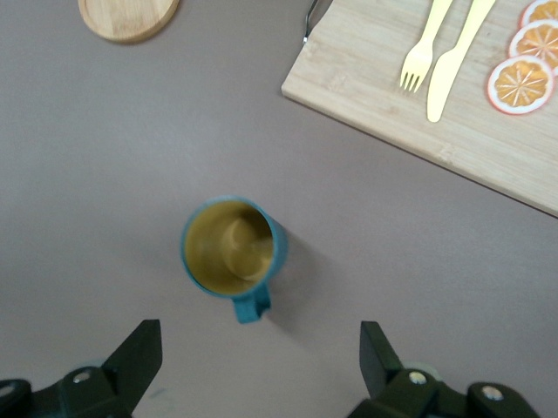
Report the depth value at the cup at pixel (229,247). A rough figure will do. 37 centimeters
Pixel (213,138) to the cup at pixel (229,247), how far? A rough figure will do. 13 centimeters
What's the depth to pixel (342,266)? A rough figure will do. 36 centimeters
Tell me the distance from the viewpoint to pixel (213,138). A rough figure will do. 39 centimeters
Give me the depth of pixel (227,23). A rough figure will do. 41 centimeters
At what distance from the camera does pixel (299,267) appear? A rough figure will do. 36 centimeters
